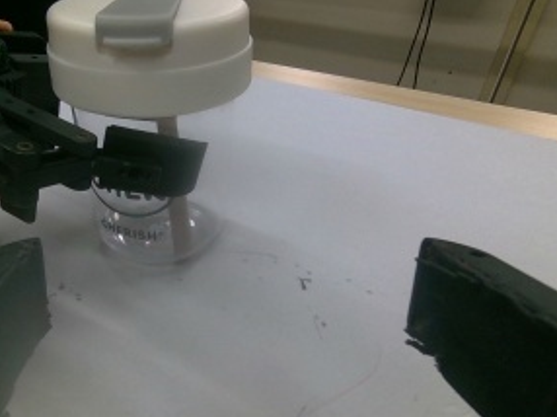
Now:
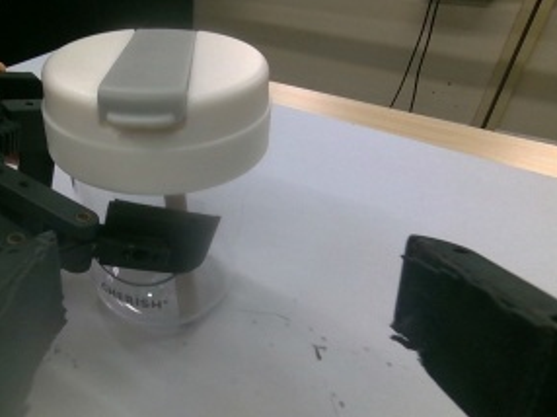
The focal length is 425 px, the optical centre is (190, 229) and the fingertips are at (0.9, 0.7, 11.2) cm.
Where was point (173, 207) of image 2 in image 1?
[165, 133]
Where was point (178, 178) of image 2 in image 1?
[167, 99]
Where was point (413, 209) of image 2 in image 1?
[411, 169]
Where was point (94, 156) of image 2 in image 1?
[92, 81]
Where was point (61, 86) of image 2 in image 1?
[63, 21]
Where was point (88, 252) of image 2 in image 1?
[88, 168]
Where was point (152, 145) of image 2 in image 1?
[143, 67]
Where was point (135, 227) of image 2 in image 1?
[130, 148]
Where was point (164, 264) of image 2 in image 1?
[156, 181]
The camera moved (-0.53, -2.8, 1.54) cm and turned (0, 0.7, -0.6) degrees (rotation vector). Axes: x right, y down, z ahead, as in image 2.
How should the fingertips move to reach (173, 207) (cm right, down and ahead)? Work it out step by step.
In image 1: (165, 133)
Lens distortion: small
Corrected for the turn = (165, 133) rotated by (0, -0.7, 0.6) degrees = (161, 133)
Disparity in y = 133 - 207 = -74 px
Pixels from centre = 133 - 229 = -96 px
Depth = (focal length * move down - pixels from centre * move ahead) / disparity = (425 * (-2.8) - (-96) * 1.54) / (-74) = (-1190 - (-147.84)) / (-74) = -1042.16 / (-74) = 14.1 cm
Right of the camera = (x - centre x) * depth / focal length = (173 - 190) * 14.1 / 425 = -0.6 cm
Down from the camera = (y - centre y) * depth / focal length = (207 - 229) * 14.1 / 425 = -0.7 cm
Offset = (right, down, depth) - fingertips = (-0.6, -0.7, 14.1) - (0.9, 0.7, 11.2) = (-1.5, -1.4, 2.9) cm
Between the fingers? no
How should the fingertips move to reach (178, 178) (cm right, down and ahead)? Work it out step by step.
In image 1: (167, 99)
Lens distortion: small
Corrected for the turn = (167, 99) rotated by (0, -0.7, 0.6) degrees = (163, 99)
Disparity in y = 99 - 178 = -79 px
Pixels from centre = 99 - 229 = -130 px
Depth = (focal length * move down - pixels from centre * move ahead) / disparity = (425 * (-2.8) - (-130) * 1.54) / (-79) = (-1190 - (-200.2)) / (-79) = -989.8 / (-79) = 12.5 cm
Right of the camera = (x - centre x) * depth / focal length = (178 - 190) * 12.5 / 425 = -0.4 cm
Down from the camera = (y - centre y) * depth / focal length = (178 - 229) * 12.5 / 425 = -1.5 cm
Offset = (right, down, depth) - fingertips = (-0.4, -1.5, 12.5) - (0.9, 0.7, 11.2) = (-1.3, -2.2, 1.3) cm
Between the fingers? no
